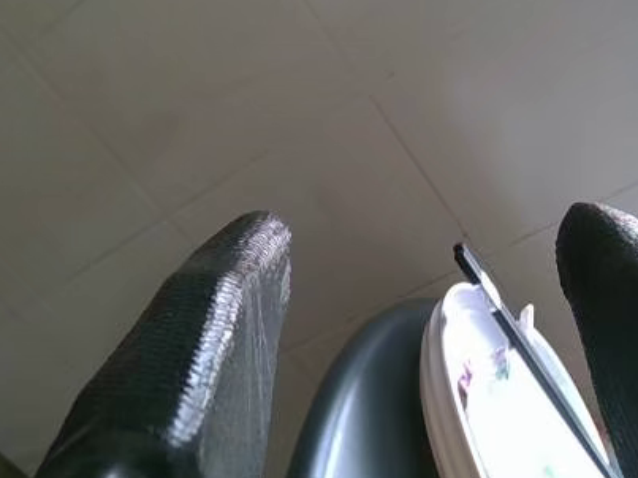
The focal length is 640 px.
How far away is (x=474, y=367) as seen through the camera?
374 millimetres

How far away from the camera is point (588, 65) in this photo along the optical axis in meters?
0.488

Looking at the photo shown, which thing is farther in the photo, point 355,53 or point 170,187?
point 170,187

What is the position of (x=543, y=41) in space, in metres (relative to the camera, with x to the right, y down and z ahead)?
(0.179, -0.156, 0.485)

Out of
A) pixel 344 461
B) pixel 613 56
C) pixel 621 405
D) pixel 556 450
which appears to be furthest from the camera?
pixel 613 56

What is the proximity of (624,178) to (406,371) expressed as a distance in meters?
0.290

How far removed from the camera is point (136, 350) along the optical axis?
0.067 meters

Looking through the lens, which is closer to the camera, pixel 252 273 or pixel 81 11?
pixel 252 273

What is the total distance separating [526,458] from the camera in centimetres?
36.6

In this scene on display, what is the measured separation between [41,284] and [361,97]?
47.4 cm

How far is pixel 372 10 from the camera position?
0.498 meters

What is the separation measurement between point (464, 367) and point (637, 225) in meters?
0.292

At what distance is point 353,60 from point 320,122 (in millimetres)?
64

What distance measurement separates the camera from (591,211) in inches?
3.71

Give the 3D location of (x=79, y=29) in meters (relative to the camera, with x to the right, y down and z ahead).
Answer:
(-0.206, -0.182, 0.558)

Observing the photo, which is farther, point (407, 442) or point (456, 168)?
point (456, 168)

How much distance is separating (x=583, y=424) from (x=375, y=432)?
180 mm

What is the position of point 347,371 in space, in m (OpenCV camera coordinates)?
(0.016, 0.070, 0.349)

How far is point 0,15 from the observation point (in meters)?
0.569

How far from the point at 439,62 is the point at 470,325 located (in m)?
0.229

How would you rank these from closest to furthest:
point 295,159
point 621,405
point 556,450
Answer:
point 621,405 < point 556,450 < point 295,159

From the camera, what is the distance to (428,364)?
36.8cm

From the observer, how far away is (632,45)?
1.553 feet
